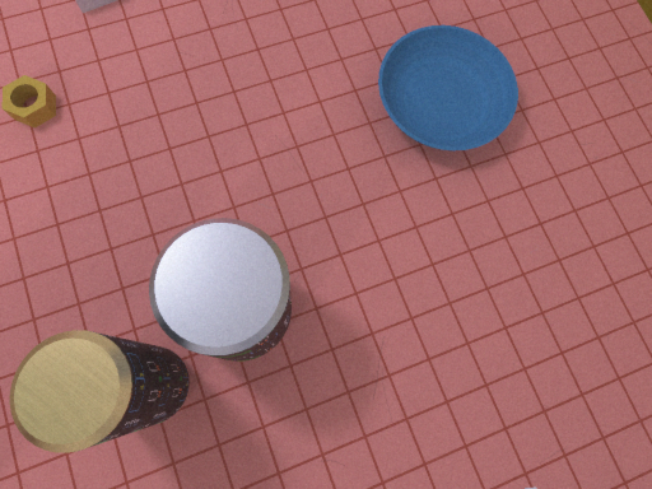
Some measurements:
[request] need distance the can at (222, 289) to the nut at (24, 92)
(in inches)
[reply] 10.6 inches
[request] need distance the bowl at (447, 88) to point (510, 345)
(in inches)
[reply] 8.5 inches
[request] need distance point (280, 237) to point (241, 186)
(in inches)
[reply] 2.1 inches
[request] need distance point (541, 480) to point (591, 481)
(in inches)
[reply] 1.4 inches
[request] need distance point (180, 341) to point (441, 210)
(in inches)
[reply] 9.1 inches
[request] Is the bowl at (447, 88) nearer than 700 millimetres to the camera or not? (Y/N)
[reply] Y
